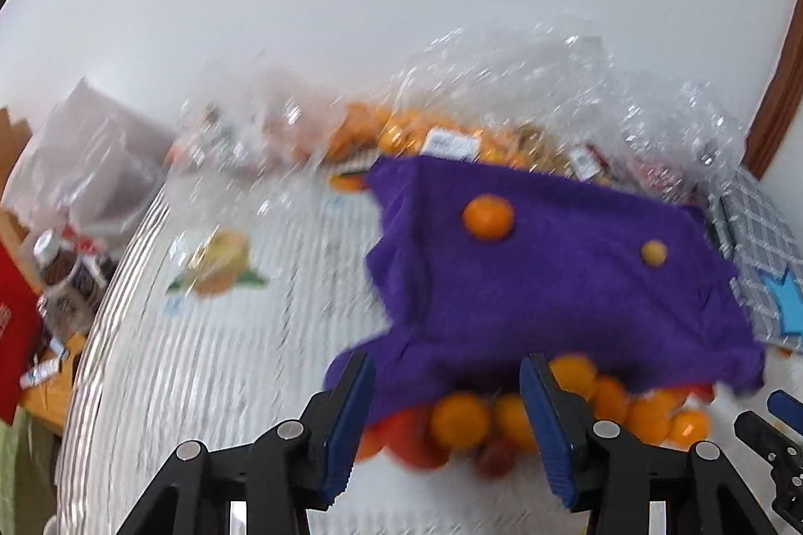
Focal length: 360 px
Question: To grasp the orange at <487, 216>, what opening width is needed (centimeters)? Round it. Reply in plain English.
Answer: The breadth of the orange at <487, 216> is about 4 cm.

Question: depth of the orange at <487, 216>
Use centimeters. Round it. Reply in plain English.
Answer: The camera is separated from the orange at <487, 216> by 29 cm.

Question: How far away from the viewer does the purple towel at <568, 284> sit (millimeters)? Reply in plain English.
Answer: Along the camera's viewing axis, the purple towel at <568, 284> is 291 mm out.

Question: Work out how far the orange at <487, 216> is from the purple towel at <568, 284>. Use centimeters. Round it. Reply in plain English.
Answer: The Euclidean distance from the orange at <487, 216> to the purple towel at <568, 284> measures 9 cm.

